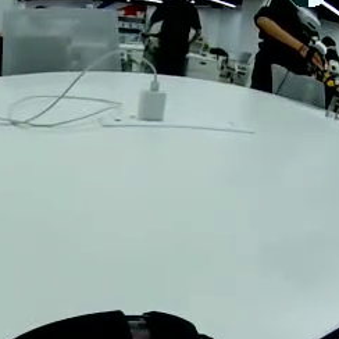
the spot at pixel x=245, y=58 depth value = 598 cm.
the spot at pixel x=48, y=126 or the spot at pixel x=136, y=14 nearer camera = The spot at pixel x=48, y=126.
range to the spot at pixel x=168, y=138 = 46 cm.
